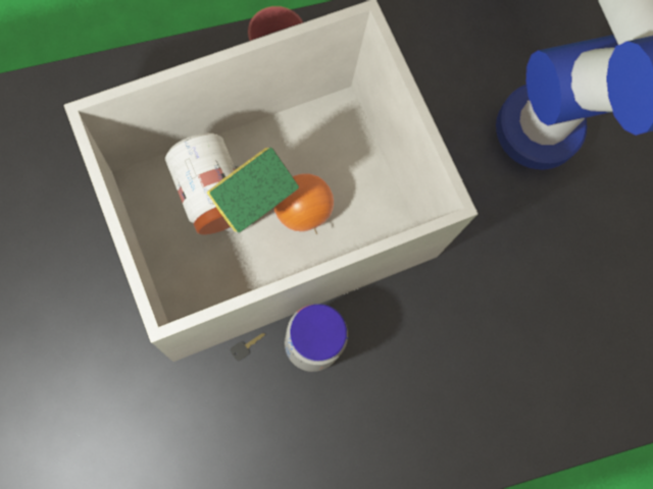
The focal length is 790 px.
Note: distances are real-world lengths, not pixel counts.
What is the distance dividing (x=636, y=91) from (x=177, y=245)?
0.624m

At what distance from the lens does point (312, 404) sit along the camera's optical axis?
1.070 metres

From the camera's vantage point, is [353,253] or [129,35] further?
[129,35]

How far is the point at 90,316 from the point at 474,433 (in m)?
0.551

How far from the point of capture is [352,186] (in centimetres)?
114.7

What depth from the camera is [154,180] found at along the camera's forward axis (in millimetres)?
1126

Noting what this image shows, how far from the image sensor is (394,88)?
999 mm

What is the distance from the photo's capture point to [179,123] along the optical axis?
3.485 ft

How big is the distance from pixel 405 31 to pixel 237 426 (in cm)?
64.5

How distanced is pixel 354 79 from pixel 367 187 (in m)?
0.161

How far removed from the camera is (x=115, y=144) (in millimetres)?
1042

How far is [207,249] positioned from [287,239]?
0.113m

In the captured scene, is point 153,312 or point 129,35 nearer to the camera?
point 153,312

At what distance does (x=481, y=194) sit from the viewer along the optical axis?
116.3cm

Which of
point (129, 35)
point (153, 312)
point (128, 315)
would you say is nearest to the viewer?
point (153, 312)

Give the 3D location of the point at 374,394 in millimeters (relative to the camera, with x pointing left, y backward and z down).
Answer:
(-66, -1080, 206)

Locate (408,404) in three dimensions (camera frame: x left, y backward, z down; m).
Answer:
(-0.112, -1.080, 0.220)

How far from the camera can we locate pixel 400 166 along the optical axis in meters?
1.099

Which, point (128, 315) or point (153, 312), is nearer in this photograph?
point (153, 312)

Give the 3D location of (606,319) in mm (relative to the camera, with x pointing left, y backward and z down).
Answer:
(-400, -1132, 107)

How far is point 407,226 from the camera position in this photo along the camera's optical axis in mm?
1139

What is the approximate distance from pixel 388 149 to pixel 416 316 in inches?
9.49

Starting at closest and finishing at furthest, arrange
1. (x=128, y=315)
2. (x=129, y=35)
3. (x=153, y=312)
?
(x=153, y=312)
(x=128, y=315)
(x=129, y=35)
